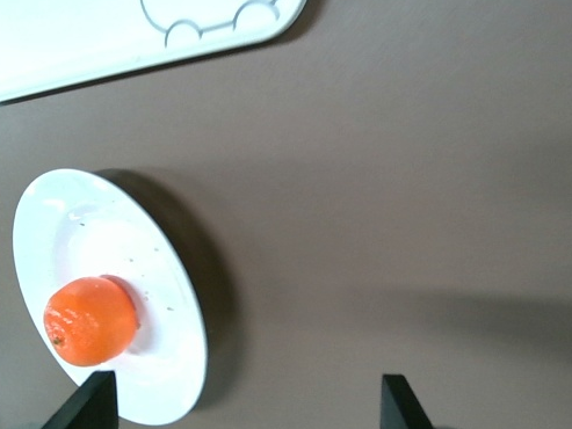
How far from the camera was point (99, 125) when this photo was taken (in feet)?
1.139

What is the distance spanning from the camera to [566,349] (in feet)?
0.730

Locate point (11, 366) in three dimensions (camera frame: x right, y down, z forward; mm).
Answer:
(-349, 193, 558)

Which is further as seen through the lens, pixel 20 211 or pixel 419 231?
pixel 20 211

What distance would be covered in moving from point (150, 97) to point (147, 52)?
3.0 centimetres

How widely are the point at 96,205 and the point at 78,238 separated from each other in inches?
2.05

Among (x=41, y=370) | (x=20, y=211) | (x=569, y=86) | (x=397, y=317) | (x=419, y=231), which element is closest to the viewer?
(x=569, y=86)

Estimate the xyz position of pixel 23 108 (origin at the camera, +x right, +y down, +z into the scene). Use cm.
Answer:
(-23.0, -9.3, 39.0)

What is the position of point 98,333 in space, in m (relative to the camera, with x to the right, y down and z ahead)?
(-0.145, 0.092, 0.342)

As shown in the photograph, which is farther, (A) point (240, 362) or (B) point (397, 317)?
(A) point (240, 362)

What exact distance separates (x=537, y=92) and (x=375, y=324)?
0.503 feet

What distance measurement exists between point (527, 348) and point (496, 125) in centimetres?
11.7

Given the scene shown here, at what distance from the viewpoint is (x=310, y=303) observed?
294 mm

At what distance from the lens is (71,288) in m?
0.356

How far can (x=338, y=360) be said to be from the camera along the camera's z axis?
0.296 meters

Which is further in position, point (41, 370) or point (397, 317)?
point (41, 370)

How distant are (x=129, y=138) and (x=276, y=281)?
154 millimetres

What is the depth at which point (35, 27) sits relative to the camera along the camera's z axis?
35.1 cm

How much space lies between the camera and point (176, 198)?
1.075ft

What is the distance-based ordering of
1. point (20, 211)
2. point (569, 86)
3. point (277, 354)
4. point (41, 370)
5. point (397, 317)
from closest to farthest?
point (569, 86) < point (397, 317) < point (277, 354) < point (20, 211) < point (41, 370)

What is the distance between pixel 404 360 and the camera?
27.1cm

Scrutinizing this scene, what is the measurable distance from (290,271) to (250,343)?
0.076 meters

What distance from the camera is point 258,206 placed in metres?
0.293
